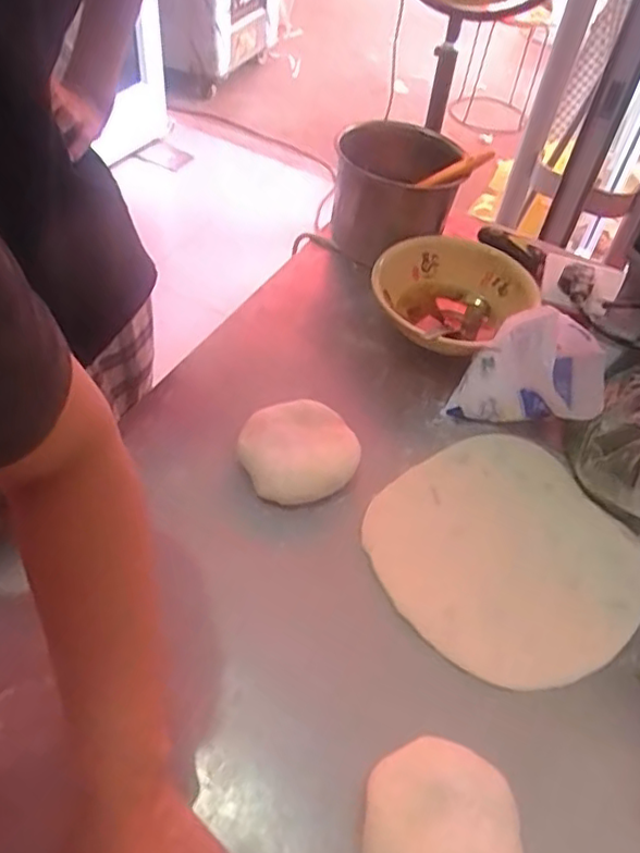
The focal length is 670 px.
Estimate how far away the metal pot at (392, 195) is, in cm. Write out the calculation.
Opposite edges: (370, 121), (370, 267)
Actual span ≈ 17.2 cm
Span in pixels = 267 - 121 = 146 px
Distance from the camera = focal length × actual span / span in pixels = 670 × 17.2 / 146 = 78.9 cm
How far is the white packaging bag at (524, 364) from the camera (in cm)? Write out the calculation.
Opposite edges: (448, 399), (604, 399)
Actual span ≈ 14.6 cm
Span in pixels = 604 - 448 = 156 px
Distance from the camera = focal length × actual span / span in pixels = 670 × 14.6 / 156 = 62.7 cm
